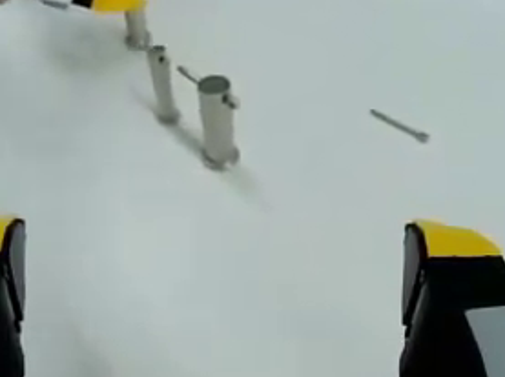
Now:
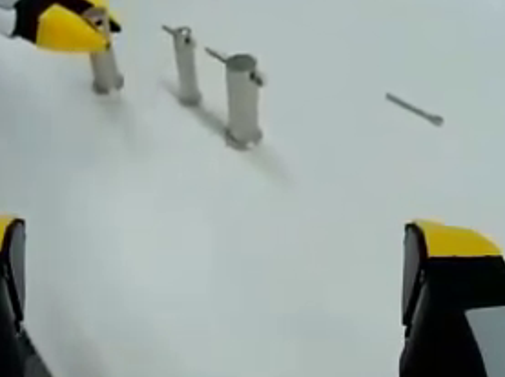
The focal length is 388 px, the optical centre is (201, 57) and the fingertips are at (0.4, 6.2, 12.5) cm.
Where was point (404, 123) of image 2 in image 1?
[389, 139]
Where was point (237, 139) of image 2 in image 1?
[214, 159]
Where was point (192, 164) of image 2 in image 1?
[168, 185]
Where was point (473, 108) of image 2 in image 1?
[462, 118]
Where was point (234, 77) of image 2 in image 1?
[207, 99]
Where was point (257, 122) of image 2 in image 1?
[234, 142]
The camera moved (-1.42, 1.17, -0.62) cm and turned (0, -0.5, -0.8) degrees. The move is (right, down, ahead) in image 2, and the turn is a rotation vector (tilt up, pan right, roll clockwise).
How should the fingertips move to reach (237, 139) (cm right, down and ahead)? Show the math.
Match in image 1: (214, 159)
Lens distortion: small
With the camera's turn undone = (214, 159) rotated by (0, 0.5, 0.8) degrees = (216, 159)
Shift in x = 216 - 237 = -21 px
Pixels from centre = 216 - 201 = 15 px
Depth = (focal length * move right - pixels from centre * move ahead) / shift = (388 * (-1.42) - 15 * (-0.62)) / (-21) = (-550.96 - (-9.3)) / (-21) = -541.66 / (-21) = 25.8 cm
Right of the camera = (x - centre x) * depth / focal length = (237 - 201) * 25.8 / 388 = 2.4 cm
Down from the camera = (y - centre y) * depth / focal length = (139 - 57) * 25.8 / 388 = 5.5 cm
Offset = (right, down, depth) - fingertips = (2.4, 5.5, 25.8) - (0.4, 6.2, 12.5) = (2.0, -0.7, 13.3) cm
Would the fingertips close on that exact spot? no
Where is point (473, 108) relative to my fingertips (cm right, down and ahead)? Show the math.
Match in image 1: (462, 118)
Lens distortion: too large to triangulate
Depth: about 25.8 cm
Right of the camera: about 22.2 cm
Down from the camera: about 4.1 cm
Offset = (right, down, depth) - fingertips = (22.2, 4.1, 25.8) - (0.4, 6.2, 12.5) = (21.8, -2.1, 13.3) cm
Would the fingertips close on that exact spot? no
